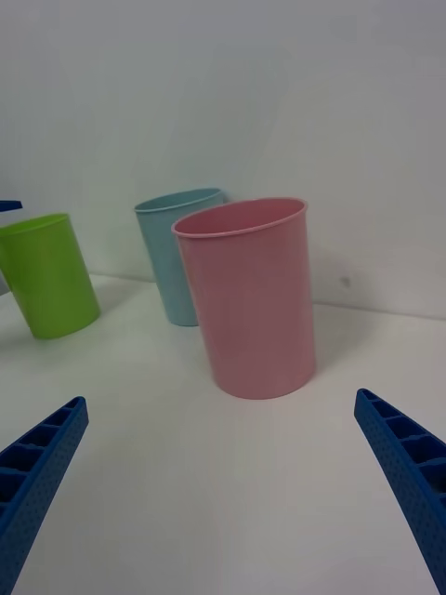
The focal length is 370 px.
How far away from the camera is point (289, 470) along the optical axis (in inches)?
14.18

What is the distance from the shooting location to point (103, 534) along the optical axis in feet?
1.14

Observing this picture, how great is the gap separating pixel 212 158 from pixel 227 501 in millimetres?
509

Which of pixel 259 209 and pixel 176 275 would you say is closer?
pixel 259 209

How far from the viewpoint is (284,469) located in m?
0.36

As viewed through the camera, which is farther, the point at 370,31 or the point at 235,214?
the point at 235,214

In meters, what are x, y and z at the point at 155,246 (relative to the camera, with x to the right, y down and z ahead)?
(-0.102, -0.086, 0.590)

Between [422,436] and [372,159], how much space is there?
435mm

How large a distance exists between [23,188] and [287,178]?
79.0 centimetres

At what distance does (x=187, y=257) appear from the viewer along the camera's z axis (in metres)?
0.40

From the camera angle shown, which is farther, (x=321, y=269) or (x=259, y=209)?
(x=321, y=269)

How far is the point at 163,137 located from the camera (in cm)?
65.2

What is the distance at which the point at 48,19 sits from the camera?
0.67 meters

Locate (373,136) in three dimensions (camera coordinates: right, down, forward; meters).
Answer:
(0.193, -0.205, 0.452)

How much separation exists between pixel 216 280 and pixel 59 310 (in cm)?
44.7

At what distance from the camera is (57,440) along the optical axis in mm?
132

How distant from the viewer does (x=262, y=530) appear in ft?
1.04

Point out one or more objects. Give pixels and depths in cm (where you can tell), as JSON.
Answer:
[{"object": "lime green bin", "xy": [45, 274], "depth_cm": 67.7}, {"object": "light blue bin", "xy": [177, 261]}, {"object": "pink bin", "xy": [250, 297], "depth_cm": 38.7}]
